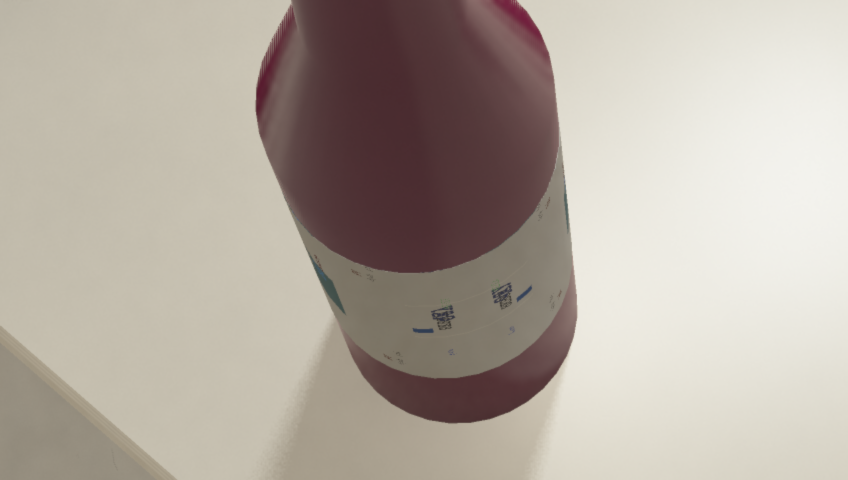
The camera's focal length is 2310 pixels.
- viewer distance to the point at column 462, row 263: 18.6 inches
- lens-to-point at column 417, row 405 distance: 22.5 inches
- the point at column 395, row 260 depth from viewpoint: 18.3 inches
- the point at column 308, row 281 distance from lens: 23.5 inches
- camera proximity the point at column 469, row 29 vs the point at column 199, row 28: the point at column 469, row 29
